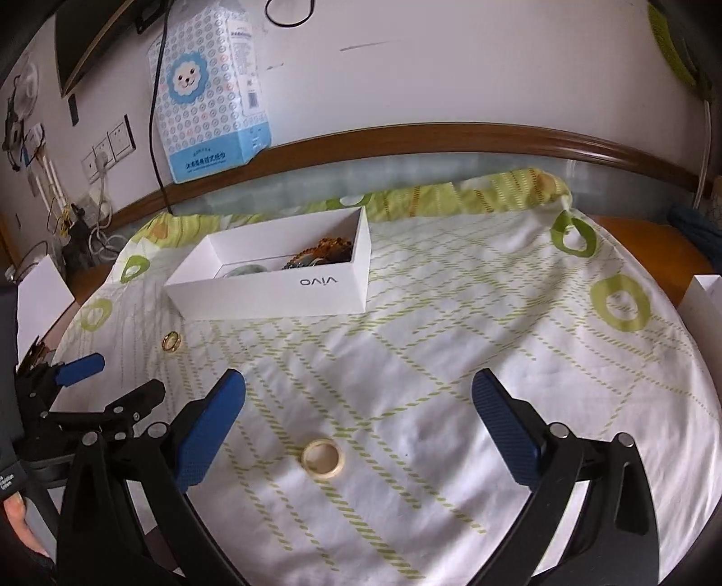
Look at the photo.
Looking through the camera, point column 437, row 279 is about 8.9 inches away.
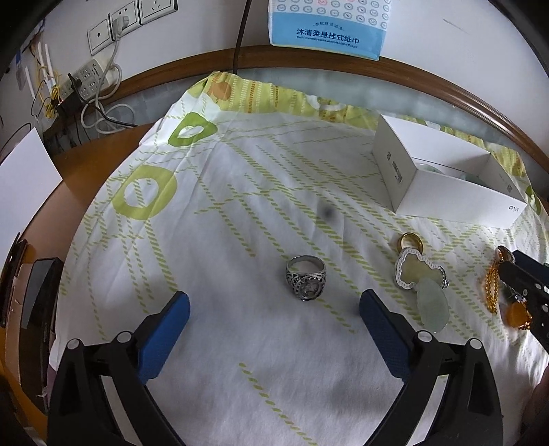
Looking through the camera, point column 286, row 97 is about 10.6 inches away.
